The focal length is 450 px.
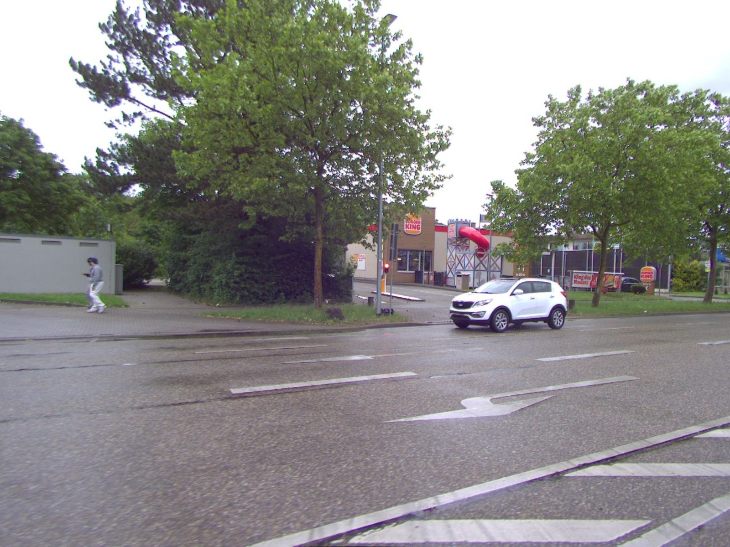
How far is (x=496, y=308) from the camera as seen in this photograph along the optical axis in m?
14.1

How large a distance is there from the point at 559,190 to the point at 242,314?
16.8 metres

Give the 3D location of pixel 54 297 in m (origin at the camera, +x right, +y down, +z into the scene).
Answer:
(-11.53, 0.87, 16.40)

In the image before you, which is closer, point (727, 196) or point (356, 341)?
point (356, 341)

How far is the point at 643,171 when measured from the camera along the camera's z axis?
18.7 metres

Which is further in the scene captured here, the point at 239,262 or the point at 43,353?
the point at 239,262

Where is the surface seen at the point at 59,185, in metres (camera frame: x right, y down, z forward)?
(-18.73, -5.18, 27.23)

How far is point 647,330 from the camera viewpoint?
1320 cm

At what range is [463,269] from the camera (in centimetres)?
3351

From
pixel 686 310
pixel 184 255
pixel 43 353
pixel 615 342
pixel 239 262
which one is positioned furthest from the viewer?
pixel 184 255

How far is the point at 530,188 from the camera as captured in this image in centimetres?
2463

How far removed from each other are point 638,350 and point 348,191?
11.8 meters

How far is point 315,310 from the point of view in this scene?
1512 cm

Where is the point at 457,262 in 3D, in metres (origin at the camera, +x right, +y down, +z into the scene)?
(7.04, -0.81, 34.25)

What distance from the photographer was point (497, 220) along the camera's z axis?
22972 millimetres

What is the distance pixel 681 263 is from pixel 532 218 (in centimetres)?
3415

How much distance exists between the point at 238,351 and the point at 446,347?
4261mm

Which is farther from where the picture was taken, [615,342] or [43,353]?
[615,342]

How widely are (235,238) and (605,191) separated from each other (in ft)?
51.5

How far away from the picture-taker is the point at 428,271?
37457 millimetres

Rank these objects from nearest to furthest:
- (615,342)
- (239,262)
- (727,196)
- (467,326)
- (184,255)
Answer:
(615,342) → (467,326) → (239,262) → (184,255) → (727,196)

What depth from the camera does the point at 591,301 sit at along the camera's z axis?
23541mm

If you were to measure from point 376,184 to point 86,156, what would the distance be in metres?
12.6
